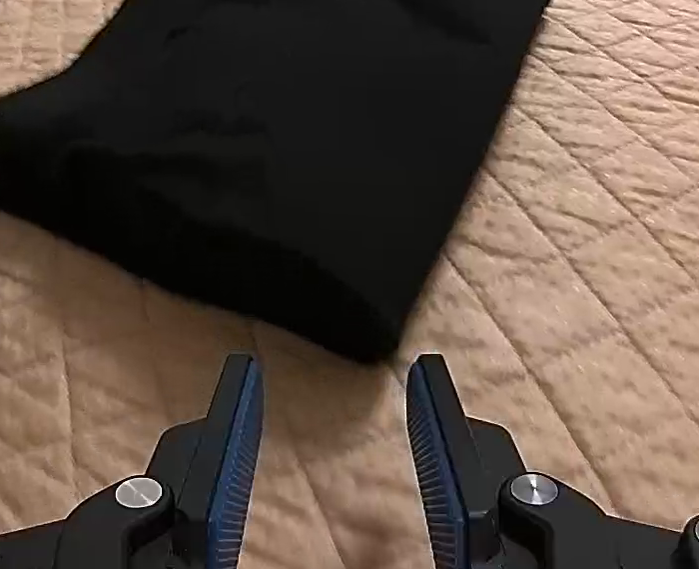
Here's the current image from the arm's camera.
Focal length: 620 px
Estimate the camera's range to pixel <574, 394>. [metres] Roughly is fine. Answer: about 0.15 m
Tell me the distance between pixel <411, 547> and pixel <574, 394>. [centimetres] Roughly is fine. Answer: about 6 cm
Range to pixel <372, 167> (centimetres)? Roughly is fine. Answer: about 17 cm
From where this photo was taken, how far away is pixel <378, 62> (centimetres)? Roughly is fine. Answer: about 20 cm
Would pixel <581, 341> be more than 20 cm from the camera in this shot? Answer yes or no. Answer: no
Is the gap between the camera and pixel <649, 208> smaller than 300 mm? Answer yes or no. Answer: yes
